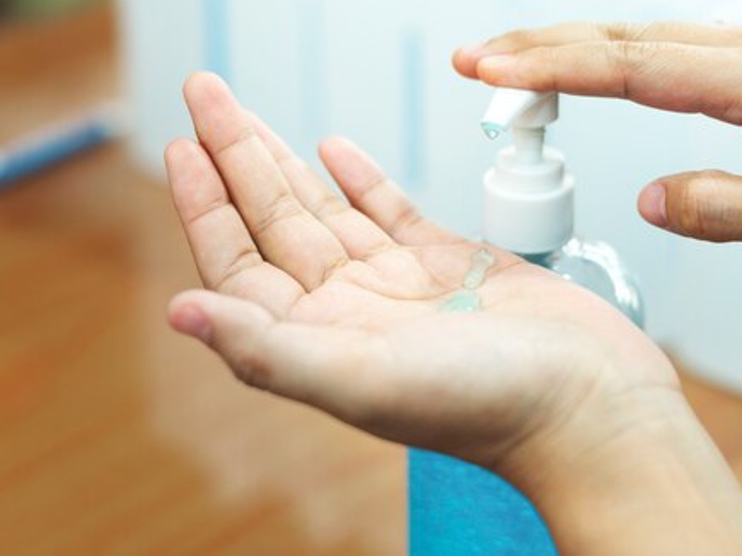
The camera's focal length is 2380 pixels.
What gripper opening do I need for the white pump dispenser located at <526, 176>? -> 1.1 in
What's the depth of the white pump dispenser located at <526, 176> in this frame? -> 30.4 in
